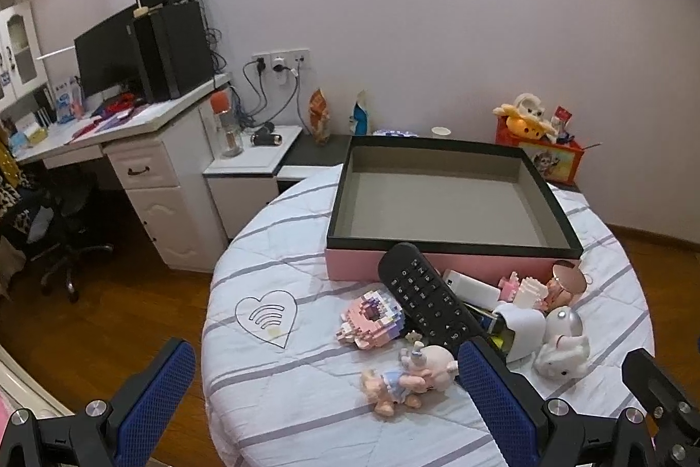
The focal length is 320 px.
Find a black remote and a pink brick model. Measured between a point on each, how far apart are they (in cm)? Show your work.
Black remote: pixel (413, 280), depth ~ 27.1 cm
Pink brick model: pixel (372, 320), depth ~ 28.0 cm
Gap in the image plane ~ 5.0 cm
Depth gap = 28.0 - 27.1 = 0.9 cm
Distance = sqrt(gap in the image plane**2 + depth gap**2) = sqrt(5.0**2 + 0.9**2) = 5.1 cm
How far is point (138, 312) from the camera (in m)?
1.246
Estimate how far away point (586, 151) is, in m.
1.030
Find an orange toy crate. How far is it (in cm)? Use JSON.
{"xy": [556, 161], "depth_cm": 90.8}
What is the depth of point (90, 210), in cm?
133.1
